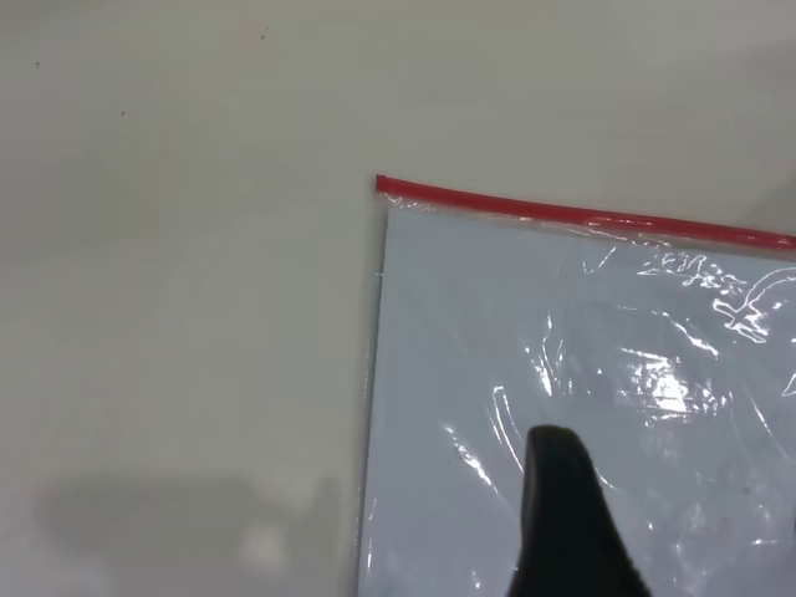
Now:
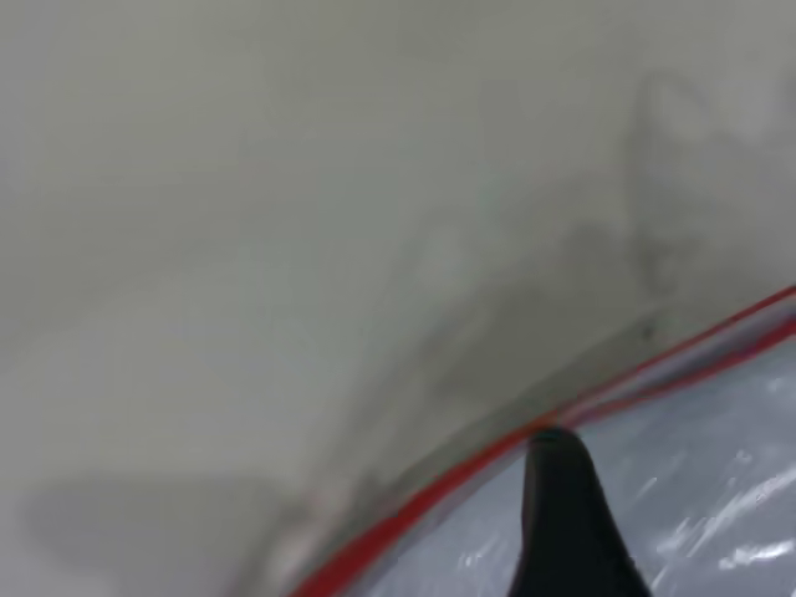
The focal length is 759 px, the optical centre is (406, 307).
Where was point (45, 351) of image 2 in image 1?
[275, 271]
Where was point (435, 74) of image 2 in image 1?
[600, 141]
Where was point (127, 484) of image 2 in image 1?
[309, 380]
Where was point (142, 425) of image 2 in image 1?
[328, 342]
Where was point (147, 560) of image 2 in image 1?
[311, 438]
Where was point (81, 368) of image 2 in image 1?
[296, 290]
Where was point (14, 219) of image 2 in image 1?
[275, 174]
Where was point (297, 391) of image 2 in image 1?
[442, 349]
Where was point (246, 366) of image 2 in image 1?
[410, 321]
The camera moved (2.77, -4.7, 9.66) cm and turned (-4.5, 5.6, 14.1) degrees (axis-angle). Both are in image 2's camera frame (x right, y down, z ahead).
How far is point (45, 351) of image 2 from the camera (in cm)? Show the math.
Same point in image 1: (275, 271)
Lens distortion: small
Without the rotation = (275, 271) rotated by (4.5, -5.6, -14.1) degrees = (184, 253)
Parallax in x = 184 - 45 = 139 px
Pixels from centre = 184 - 406 = -222 px
Depth = (focal length · move right - pixels from centre · move ahead) / parallax = (759 · 2.77 - (-222) · 9.66) / 139 = (2102.43 - (-2144.52)) / 139 = 4246.95 / 139 = 30.6 cm
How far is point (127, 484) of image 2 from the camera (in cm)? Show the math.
Same point in image 1: (309, 380)
Lens distortion: small
Without the rotation = (309, 380) rotated by (4.5, -5.6, -14.1) degrees = (248, 352)
Parallax in y = 352 - 484 = -132 px
Pixels from centre = 352 - 307 = 45 px
Depth = (focal length · move down - pixels from centre · move ahead) / parallax = (759 · (-4.7) - 45 · 9.66) / (-132) = (-3567.3 - 434.7) / (-132) = -4002 / (-132) = 30.3 cm
